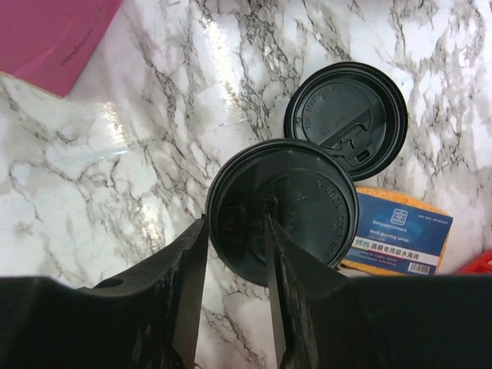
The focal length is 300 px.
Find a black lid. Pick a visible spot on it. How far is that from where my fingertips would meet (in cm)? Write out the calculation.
Where the fingertips would meet: at (235, 226), depth ≈ 14.9 cm
Black lid: at (349, 109), depth ≈ 24.6 cm
Ahead = object depth − fingertip depth = 24.6 − 14.9 = 9.7 cm
Right of the fingertips ≈ 8.9 cm
Down from the fingertips ≈ -8.2 cm
Distance = √(ahead² + right² + down²) = √(9.7² + 8.9² + (-8.2)²) = 15.5 cm
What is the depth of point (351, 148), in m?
0.248
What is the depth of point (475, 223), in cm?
30.2
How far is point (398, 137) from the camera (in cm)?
23.6
